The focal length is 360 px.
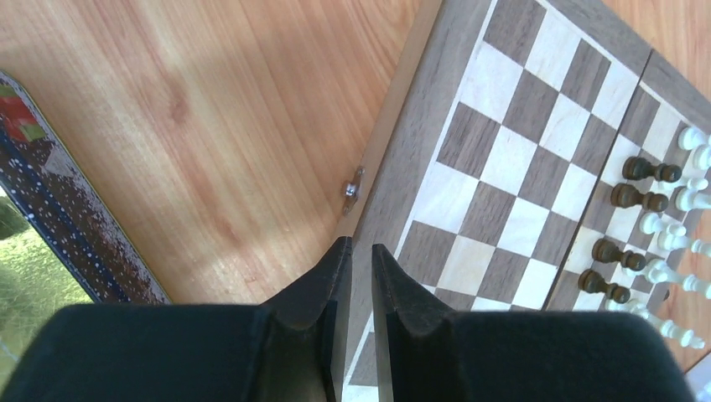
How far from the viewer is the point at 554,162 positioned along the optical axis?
0.21m

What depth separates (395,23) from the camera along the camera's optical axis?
0.586 feet

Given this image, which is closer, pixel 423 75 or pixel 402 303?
pixel 402 303

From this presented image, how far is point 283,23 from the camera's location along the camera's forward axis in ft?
0.52

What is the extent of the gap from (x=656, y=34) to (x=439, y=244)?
0.23 m

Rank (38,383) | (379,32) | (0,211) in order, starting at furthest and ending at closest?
(379,32), (0,211), (38,383)

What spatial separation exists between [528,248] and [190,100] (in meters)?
0.20

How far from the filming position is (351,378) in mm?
185

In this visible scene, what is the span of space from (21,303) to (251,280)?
0.09 meters

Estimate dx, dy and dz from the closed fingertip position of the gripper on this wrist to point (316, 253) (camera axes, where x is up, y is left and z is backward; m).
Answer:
(-0.007, 0.023, -0.041)

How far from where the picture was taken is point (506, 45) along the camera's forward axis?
179 mm

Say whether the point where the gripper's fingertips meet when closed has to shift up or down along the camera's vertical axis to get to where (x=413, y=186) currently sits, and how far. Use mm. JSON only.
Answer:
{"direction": "up", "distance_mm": 27}

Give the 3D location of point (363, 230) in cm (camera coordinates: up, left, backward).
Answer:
(-1.2, -0.1, -16.9)

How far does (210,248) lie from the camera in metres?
0.17

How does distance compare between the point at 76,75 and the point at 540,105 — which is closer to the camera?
the point at 76,75

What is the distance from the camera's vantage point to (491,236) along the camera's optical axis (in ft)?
0.67

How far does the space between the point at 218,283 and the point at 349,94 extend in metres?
0.11

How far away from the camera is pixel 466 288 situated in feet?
0.67

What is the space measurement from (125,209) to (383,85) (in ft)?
0.43

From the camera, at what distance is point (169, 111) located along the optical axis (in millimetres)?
149

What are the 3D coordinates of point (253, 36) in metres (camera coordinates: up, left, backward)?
(0.073, 0.047, -0.155)

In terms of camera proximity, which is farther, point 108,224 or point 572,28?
point 572,28

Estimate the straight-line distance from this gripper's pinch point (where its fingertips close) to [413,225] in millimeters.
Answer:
42

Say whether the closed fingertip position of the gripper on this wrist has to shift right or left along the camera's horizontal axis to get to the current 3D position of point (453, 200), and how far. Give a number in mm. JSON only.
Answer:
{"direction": "right", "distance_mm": 48}

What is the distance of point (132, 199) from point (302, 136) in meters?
0.08

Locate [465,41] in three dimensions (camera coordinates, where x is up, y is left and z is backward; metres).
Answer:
(0.077, -0.049, -0.170)

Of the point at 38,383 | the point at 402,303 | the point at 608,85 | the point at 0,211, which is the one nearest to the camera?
the point at 38,383
